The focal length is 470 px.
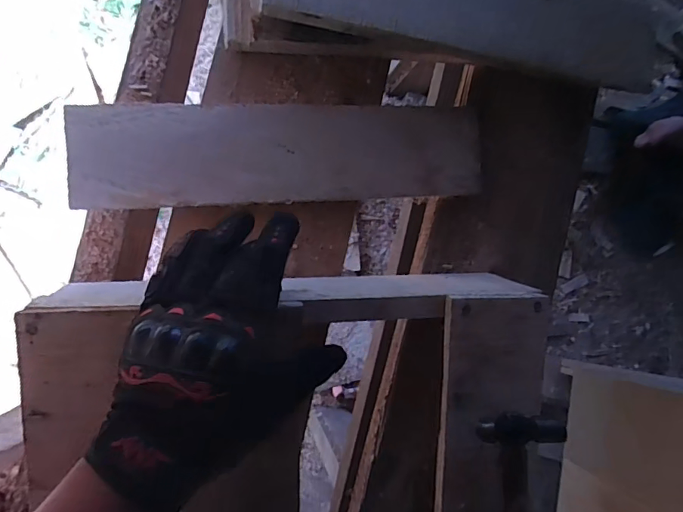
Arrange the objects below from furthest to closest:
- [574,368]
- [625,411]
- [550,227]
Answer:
1. [574,368]
2. [625,411]
3. [550,227]

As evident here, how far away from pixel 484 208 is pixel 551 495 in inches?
37.48

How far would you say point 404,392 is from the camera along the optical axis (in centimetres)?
47.0

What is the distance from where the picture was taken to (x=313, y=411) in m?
1.047

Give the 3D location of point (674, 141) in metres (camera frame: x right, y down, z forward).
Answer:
(0.791, -0.272, 1.093)

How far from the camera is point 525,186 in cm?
49.6

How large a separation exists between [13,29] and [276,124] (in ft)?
5.846

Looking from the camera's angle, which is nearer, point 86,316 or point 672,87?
point 86,316

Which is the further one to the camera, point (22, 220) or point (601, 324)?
point (22, 220)

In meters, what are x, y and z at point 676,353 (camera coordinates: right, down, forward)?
(0.944, 0.275, 1.296)

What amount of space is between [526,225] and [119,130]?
1.353ft

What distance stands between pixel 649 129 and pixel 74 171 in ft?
4.013

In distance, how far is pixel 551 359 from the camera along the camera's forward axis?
1146 mm

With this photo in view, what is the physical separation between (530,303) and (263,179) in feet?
0.866

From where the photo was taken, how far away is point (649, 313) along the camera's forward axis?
1.294m

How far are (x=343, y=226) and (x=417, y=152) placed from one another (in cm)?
10.6

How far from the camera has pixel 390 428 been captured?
1.522 feet

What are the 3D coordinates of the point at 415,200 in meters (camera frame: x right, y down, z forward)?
(0.093, -0.070, 0.586)

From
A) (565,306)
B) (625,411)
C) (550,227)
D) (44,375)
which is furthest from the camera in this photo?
(565,306)

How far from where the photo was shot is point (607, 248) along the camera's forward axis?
1.316 meters

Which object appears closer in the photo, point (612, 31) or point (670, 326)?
point (612, 31)

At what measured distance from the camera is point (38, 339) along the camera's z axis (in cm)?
31.9

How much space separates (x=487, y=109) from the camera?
0.479m
